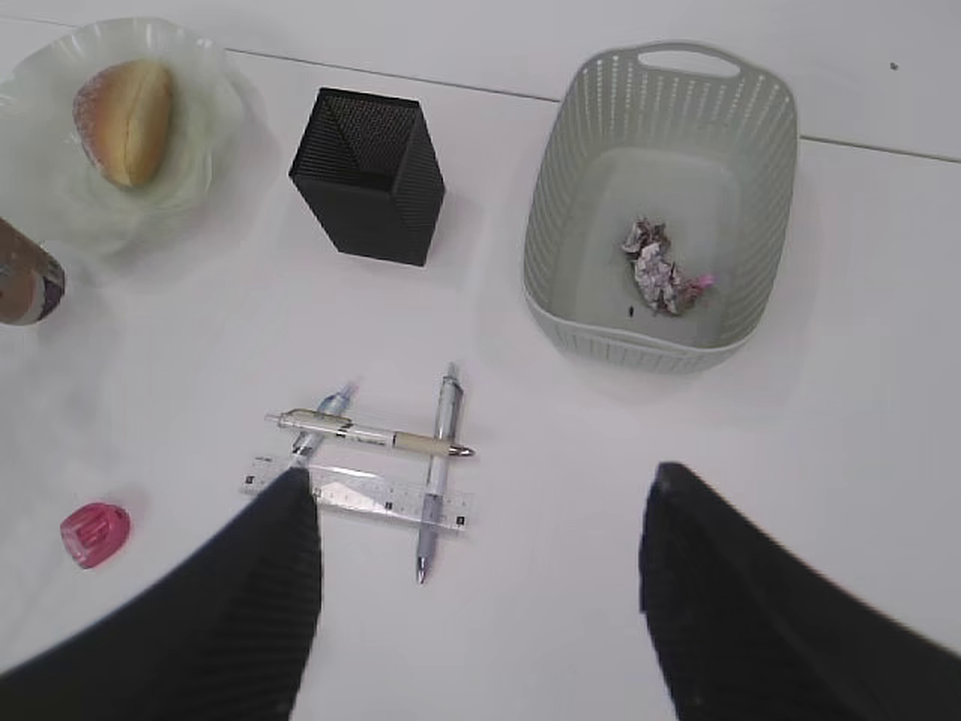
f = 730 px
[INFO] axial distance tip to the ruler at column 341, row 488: 0.322 metres.
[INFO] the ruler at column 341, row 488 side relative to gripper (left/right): Left.
